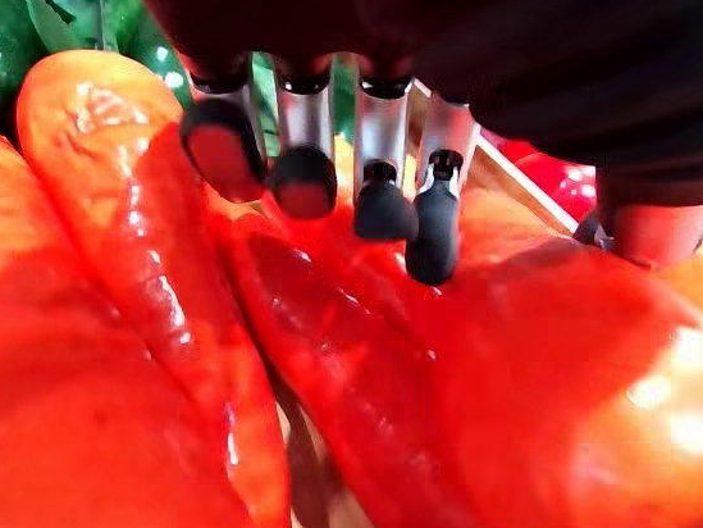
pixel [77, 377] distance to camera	3 inches.
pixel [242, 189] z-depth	4 inches.
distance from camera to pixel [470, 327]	4 inches.
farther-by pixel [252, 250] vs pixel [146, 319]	1 inch.
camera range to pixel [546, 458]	3 inches.
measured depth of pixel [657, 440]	3 inches.
